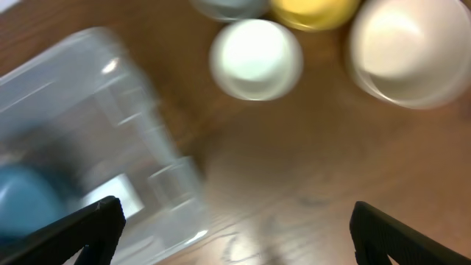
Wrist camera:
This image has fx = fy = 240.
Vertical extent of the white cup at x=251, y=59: 1.2 in
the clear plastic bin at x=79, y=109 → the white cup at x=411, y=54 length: 21.6 in
